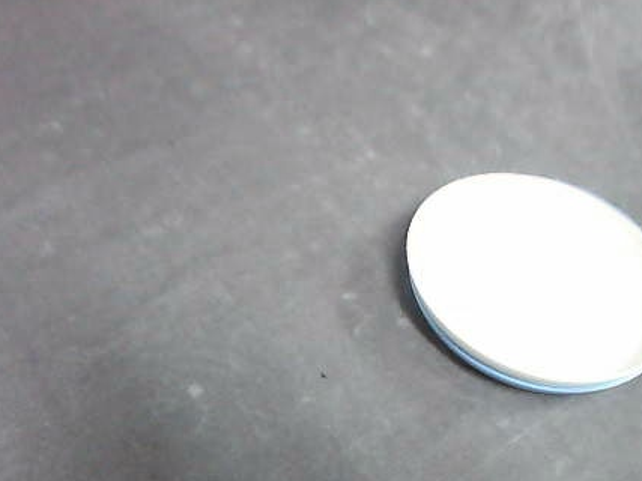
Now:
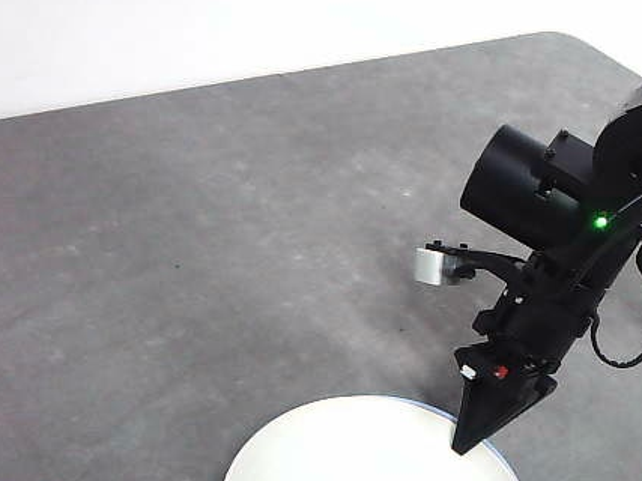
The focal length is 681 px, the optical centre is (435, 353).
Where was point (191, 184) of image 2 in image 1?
[182, 45]
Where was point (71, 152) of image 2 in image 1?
[47, 12]
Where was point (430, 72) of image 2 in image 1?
out of view
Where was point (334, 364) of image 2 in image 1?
[348, 255]
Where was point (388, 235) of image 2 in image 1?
[405, 103]
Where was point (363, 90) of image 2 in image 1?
out of view
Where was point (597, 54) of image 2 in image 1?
out of view
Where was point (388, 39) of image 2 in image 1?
out of view
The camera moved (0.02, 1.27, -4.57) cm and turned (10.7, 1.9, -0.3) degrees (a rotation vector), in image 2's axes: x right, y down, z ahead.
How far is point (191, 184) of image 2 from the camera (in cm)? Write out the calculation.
In image 1: (182, 45)
Lens distortion: small
With the camera's turn undone = (182, 45) rotated by (-10.7, -1.9, 0.3) degrees = (174, 184)
Shift in x = 174 - 191 = -17 px
Pixels from centre = 174 - 435 = -261 px
Depth = (focal length × move right - pixels from centre × move ahead) / shift = (681 × 0.02 - (-261) × (-4.57)) / (-17) = (13.62 - 1192.77) / (-17) = -1179.15 / (-17) = 69.4 cm
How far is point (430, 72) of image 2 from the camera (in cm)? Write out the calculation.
In image 1: out of view, so can't triangulate
Depth ≈ 95.7 cm
